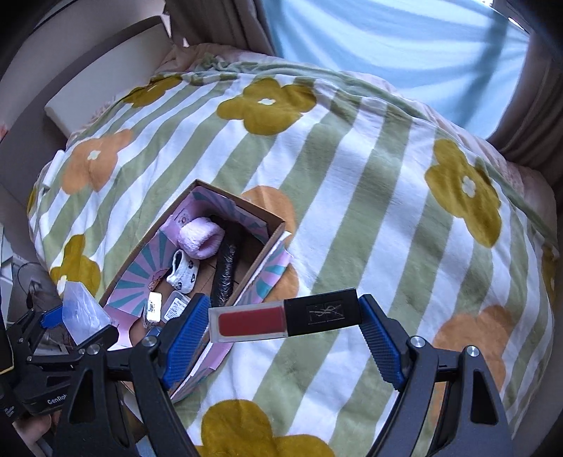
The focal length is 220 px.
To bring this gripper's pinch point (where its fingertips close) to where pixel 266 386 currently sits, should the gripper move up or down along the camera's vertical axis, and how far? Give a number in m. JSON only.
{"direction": "down", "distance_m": 0.188}

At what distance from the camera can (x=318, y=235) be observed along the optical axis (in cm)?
37.4

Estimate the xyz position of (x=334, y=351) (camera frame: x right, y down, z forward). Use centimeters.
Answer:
(8.3, 17.6, 29.7)

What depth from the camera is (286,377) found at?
0.284m

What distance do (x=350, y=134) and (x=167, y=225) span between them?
0.418 m

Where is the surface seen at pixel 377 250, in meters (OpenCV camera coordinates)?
(0.169, 0.020, 0.352)

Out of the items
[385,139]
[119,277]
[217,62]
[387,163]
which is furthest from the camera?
[217,62]

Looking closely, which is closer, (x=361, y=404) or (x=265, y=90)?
(x=361, y=404)

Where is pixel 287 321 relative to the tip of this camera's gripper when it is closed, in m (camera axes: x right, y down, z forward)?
(0.002, 0.005, -0.028)

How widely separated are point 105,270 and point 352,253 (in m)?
0.499

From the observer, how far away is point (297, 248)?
14.45 inches

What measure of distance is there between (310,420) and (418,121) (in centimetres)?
69.6

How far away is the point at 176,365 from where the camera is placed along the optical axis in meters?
0.066

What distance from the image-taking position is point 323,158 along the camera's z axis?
0.412 m

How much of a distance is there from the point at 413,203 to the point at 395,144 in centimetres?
17.8

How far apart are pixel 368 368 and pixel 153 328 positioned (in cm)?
34.4

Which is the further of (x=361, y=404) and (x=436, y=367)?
(x=361, y=404)

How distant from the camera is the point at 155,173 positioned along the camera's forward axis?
0.434 metres

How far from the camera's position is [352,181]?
0.393 m

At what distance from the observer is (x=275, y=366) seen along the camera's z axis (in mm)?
292

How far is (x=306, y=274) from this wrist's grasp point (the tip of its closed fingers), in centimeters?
22.6

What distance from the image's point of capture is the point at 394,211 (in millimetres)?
361

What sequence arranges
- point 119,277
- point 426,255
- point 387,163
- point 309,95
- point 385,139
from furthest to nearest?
point 309,95 → point 385,139 → point 387,163 → point 426,255 → point 119,277

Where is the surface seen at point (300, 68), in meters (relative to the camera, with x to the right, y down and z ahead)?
(0.062, -0.558, 0.538)

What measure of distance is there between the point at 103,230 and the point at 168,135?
0.299 meters

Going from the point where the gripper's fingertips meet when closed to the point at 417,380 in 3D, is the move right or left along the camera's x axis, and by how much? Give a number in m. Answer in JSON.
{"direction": "right", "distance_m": 0.044}

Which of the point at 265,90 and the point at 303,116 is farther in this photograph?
the point at 265,90
